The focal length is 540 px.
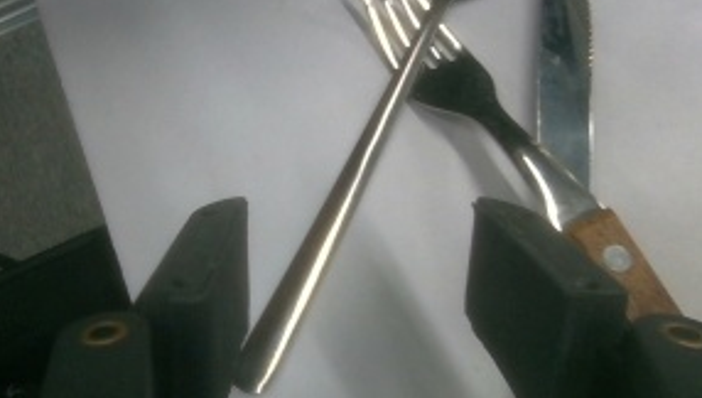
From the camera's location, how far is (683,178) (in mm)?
150

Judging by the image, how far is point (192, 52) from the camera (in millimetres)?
170

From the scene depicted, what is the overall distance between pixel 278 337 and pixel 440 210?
55 mm

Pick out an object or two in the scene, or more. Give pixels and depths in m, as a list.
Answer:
- steel spoon (369, 168): 0.152 m
- serrated knife (563, 67): 0.159 m
- fork (460, 87): 0.159 m

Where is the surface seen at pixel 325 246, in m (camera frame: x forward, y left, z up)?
(0.143, 0.007, -0.013)

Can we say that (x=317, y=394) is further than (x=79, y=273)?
No

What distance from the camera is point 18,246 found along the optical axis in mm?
825

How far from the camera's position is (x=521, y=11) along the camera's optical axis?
17.5 cm

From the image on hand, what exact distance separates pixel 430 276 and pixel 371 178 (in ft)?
0.105

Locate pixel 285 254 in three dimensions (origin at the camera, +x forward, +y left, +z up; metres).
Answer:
(0.142, 0.018, -0.015)

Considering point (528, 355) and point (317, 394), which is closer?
point (528, 355)

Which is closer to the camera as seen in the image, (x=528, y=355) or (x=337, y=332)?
(x=528, y=355)

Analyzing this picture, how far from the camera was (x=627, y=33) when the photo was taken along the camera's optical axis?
0.559 feet

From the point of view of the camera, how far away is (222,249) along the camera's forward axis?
7.9 cm

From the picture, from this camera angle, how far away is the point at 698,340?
6.7cm

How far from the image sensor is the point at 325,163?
0.503 feet

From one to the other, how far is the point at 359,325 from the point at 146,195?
7.1 cm

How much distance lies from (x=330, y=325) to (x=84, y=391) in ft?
0.275
